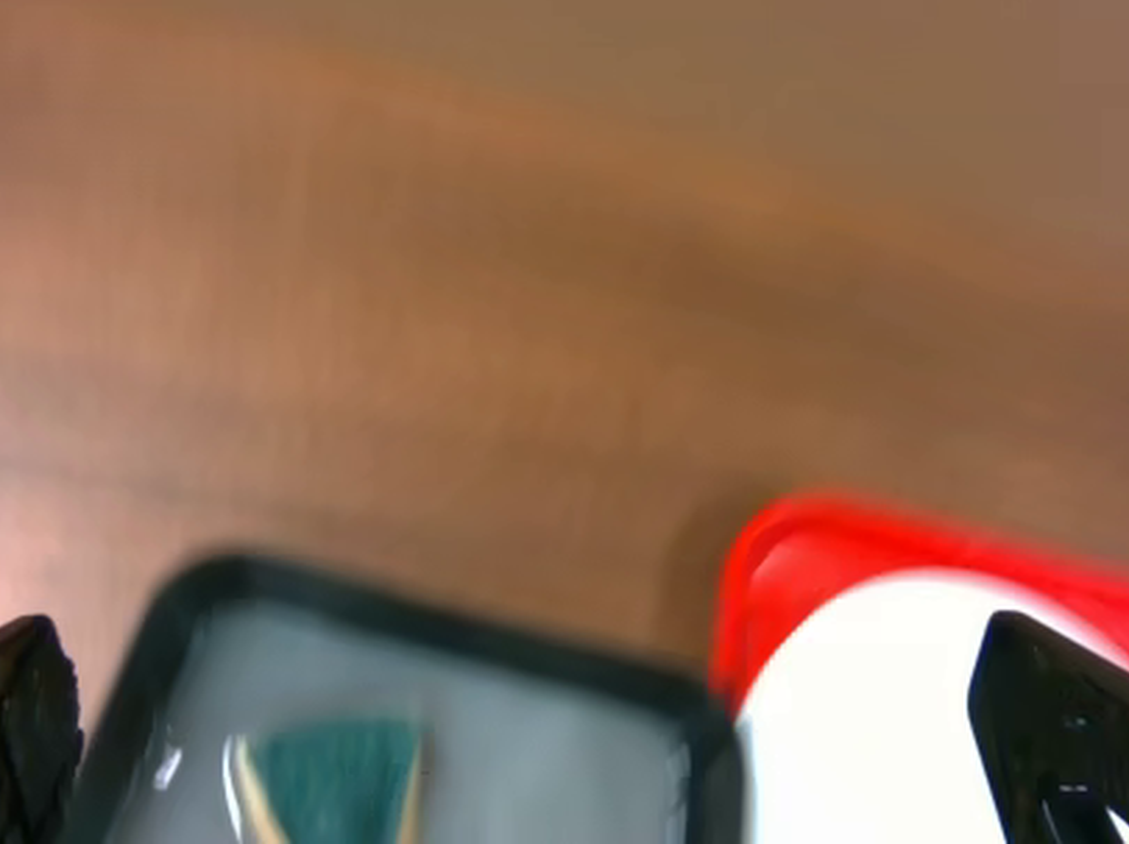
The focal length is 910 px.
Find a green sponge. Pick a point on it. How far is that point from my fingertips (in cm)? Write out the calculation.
Where the fingertips would meet: at (516, 664), depth: about 9.5 cm
Green sponge: at (330, 772), depth: about 25.8 cm
Forward = object depth - fingertip depth = 25.8 - 9.5 = 16.3 cm
Right of the fingertips: about -5.5 cm
Down from the fingertips: about 8.9 cm
Total distance = sqrt(forward^2 + right^2 + down^2) = sqrt(16.3^2 + (-5.5)^2 + 8.9^2) = 19.4 cm
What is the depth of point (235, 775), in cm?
27.5
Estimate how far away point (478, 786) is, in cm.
28.7
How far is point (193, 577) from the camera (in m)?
0.276
